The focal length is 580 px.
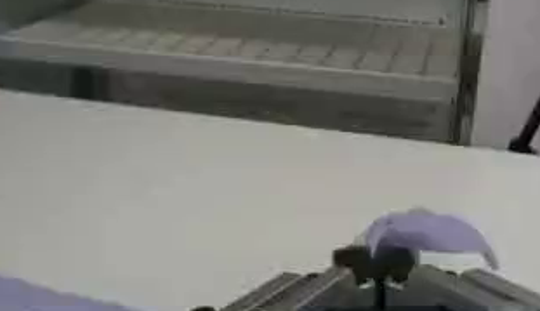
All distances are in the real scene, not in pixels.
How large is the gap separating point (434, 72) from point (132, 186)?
0.637 meters

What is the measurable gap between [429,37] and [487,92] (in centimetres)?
21.4

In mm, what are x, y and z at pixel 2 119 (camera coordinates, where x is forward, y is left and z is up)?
(623, 265, 37)

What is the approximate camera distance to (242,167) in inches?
20.04

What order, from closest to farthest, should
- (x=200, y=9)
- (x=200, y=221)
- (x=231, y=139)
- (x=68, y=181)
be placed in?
(x=200, y=221)
(x=68, y=181)
(x=231, y=139)
(x=200, y=9)

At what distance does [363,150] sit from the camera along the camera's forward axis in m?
0.531

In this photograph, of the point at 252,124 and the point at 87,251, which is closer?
the point at 87,251

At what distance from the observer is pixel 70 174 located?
0.509 meters

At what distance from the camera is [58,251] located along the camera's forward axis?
0.410m

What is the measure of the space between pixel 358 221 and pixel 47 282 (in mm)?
207

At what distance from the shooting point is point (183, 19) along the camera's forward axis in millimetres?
1287

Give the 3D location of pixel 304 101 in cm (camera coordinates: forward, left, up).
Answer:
(134.5, -8.4, 12.6)

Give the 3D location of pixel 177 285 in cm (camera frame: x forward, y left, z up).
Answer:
(36.9, 5.5, -8.0)

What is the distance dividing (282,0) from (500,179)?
3.098 ft

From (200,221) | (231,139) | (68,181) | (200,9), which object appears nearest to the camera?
(200,221)

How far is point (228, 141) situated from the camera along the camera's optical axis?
0.559 meters

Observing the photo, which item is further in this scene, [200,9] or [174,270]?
[200,9]

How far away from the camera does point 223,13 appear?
1.334 meters

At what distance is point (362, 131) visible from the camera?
1343 millimetres

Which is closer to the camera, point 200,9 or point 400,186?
point 400,186

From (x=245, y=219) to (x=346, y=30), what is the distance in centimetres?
85.0

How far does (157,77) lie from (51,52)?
13.02 inches

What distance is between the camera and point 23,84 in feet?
4.327
